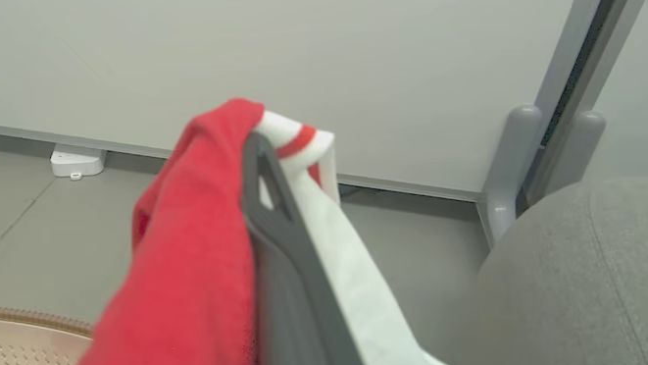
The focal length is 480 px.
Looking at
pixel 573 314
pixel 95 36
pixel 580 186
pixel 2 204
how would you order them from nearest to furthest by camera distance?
pixel 573 314, pixel 580 186, pixel 95 36, pixel 2 204

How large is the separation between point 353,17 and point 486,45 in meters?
0.173

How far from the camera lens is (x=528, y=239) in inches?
17.26

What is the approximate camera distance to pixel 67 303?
0.645m

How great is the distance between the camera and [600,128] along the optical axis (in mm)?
706

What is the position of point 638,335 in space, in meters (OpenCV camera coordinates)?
(0.180, 0.087, 0.317)

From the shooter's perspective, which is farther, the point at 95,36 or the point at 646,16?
the point at 95,36

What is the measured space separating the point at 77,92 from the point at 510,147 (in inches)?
26.49

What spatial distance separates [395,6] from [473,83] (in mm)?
155

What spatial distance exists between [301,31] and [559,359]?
18.26 inches

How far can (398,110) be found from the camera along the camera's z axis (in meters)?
0.710

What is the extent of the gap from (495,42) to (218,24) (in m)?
0.364

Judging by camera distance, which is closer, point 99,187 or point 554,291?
point 554,291

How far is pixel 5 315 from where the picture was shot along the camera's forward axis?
44.8cm

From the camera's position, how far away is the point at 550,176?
2.492 feet

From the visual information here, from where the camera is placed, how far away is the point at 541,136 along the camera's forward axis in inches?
28.94

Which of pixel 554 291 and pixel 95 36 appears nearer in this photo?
pixel 554 291

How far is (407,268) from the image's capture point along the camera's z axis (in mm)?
779

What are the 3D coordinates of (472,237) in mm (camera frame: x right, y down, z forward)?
(233, 86, 838)

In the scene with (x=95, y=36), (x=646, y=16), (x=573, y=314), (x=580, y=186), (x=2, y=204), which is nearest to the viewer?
(x=573, y=314)

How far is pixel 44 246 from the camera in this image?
2.323ft

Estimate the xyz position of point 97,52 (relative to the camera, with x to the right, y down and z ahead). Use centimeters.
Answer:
(-34.6, -19.8, 67.7)

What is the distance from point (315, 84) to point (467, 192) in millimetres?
300
